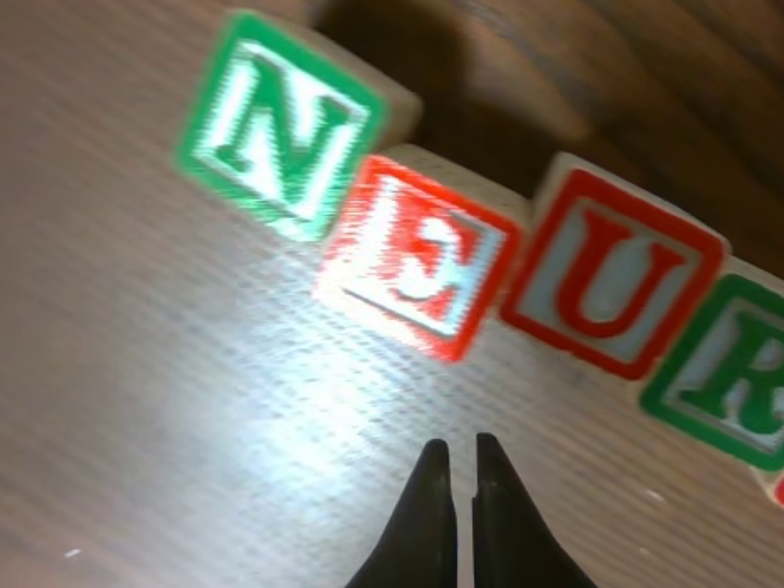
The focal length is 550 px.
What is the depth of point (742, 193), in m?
0.112
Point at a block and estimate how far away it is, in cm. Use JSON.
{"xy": [297, 108], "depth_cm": 8.9}
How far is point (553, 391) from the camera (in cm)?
13.2
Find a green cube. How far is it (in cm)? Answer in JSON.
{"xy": [763, 369], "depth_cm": 9.2}
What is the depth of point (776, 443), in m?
0.095
